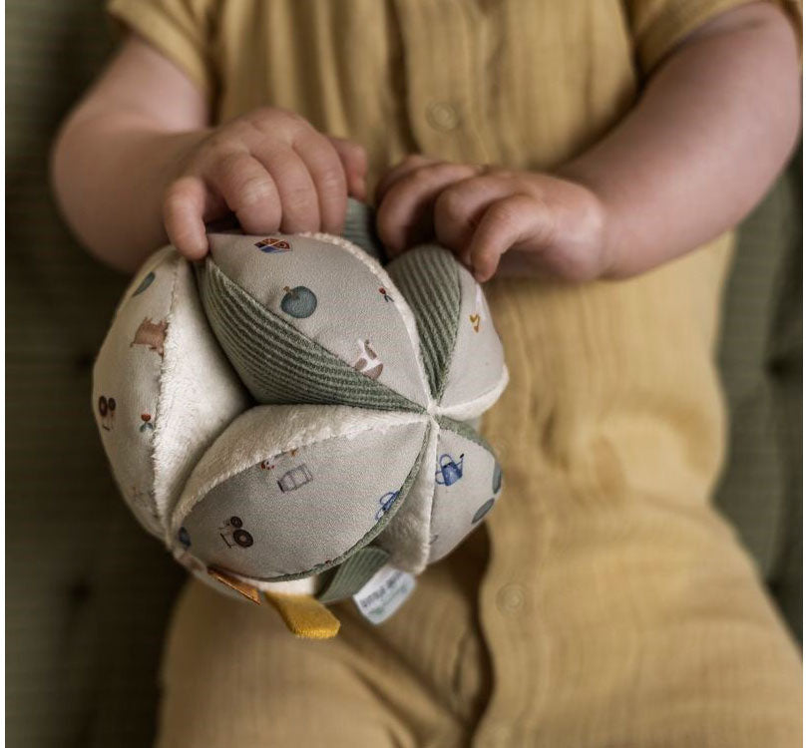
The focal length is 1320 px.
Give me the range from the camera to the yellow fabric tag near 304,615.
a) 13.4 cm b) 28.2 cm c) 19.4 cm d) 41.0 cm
d
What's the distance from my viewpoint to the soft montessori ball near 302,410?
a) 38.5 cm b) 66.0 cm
a
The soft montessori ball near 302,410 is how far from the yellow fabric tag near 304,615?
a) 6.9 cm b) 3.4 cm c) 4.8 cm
a
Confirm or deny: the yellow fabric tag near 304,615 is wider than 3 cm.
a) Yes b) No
b
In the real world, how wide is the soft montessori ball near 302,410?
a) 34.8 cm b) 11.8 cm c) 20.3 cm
b
